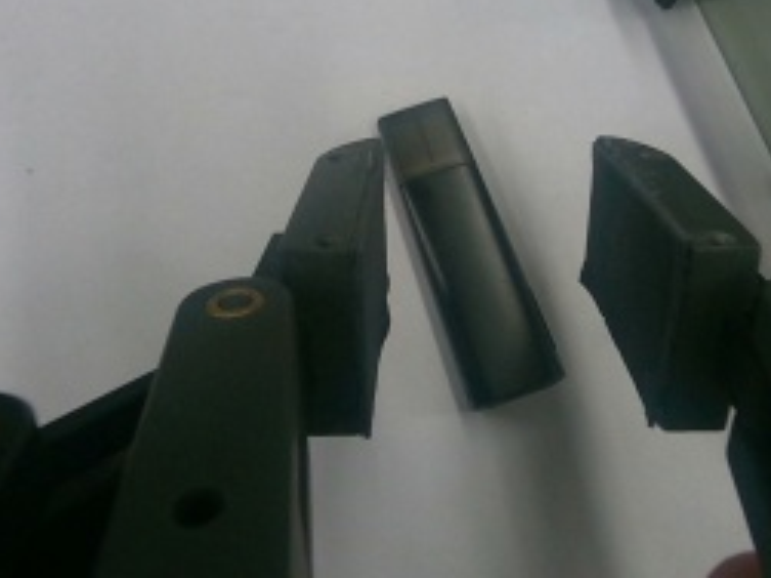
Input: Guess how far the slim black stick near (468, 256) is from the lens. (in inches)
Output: 4.9
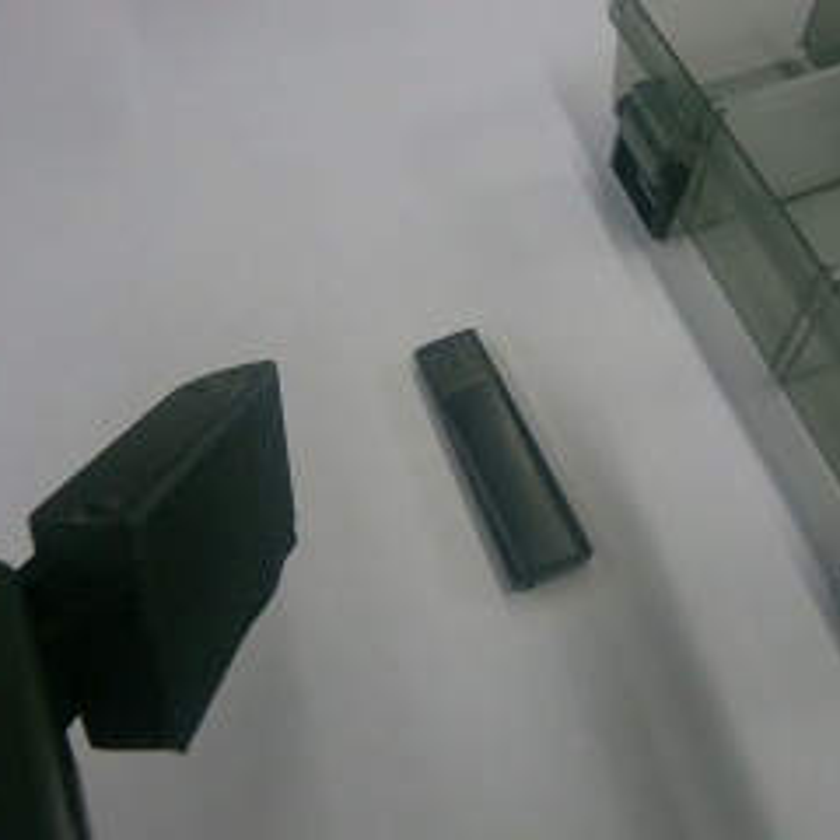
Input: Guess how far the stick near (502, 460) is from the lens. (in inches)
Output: 6.4
